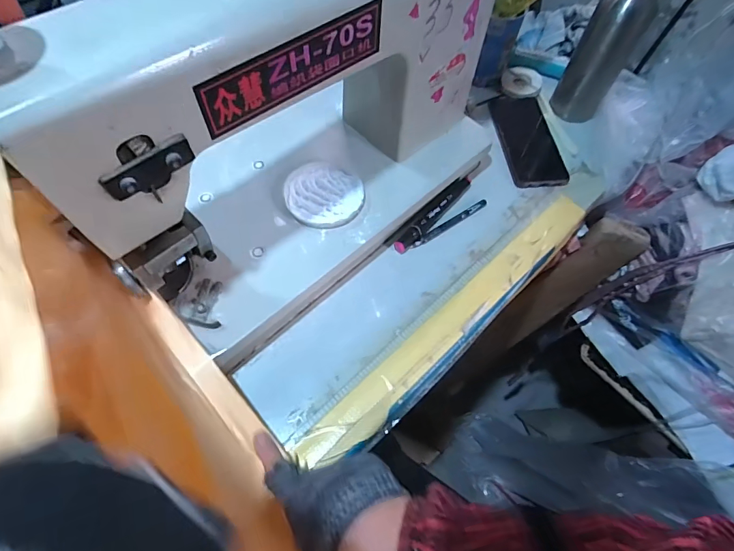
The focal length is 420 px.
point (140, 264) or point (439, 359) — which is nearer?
point (140, 264)

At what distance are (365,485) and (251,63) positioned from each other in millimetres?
319

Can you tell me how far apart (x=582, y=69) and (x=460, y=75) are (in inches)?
9.58

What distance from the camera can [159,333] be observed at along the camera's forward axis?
39.8 cm

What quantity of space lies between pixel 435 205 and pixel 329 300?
185 millimetres

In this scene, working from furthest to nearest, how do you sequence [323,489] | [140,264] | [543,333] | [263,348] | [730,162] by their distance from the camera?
[543,333]
[730,162]
[263,348]
[140,264]
[323,489]

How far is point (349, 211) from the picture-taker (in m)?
0.48

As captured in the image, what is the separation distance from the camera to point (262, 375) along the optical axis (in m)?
0.44

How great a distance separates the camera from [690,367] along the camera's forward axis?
0.60m

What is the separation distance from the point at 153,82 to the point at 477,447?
1.08 m

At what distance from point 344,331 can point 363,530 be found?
20.8 cm

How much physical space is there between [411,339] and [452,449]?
2.569 feet

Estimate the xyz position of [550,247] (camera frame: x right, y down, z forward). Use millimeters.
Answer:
(236, -36, 533)

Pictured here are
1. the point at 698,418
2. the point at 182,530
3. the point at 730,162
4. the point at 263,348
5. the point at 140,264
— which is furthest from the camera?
the point at 698,418

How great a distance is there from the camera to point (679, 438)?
0.64 metres

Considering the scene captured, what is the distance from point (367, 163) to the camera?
1.693 feet

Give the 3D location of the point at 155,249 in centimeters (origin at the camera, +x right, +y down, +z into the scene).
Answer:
(-18.7, -2.3, 36.6)

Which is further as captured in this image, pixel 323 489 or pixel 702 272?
pixel 702 272

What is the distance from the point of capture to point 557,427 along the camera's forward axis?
104.0 cm

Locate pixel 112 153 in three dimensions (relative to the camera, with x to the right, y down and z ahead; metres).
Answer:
(-0.157, -0.076, 0.256)

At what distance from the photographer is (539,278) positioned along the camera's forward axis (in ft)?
2.23

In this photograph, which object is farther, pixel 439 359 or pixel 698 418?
pixel 698 418

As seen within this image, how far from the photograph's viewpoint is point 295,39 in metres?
0.29
